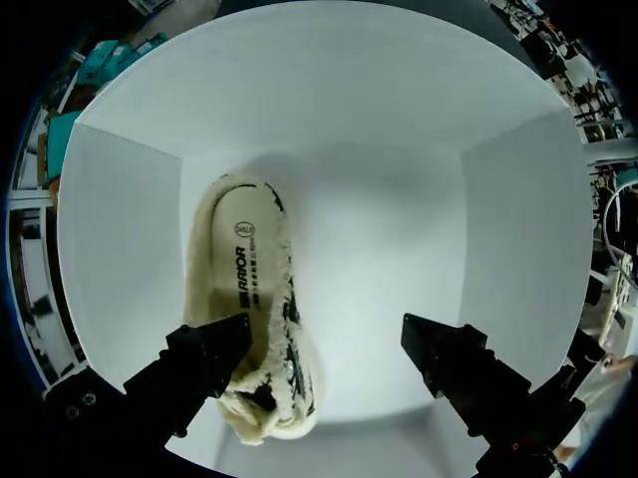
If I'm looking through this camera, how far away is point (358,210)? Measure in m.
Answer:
approximately 0.174 m
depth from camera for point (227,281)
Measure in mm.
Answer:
approximately 153 mm
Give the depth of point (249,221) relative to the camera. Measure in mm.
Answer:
approximately 142 mm
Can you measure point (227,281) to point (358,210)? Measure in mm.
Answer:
approximately 121 mm
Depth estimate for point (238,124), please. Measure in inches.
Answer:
approximately 4.9 in
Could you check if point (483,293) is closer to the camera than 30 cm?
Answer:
yes
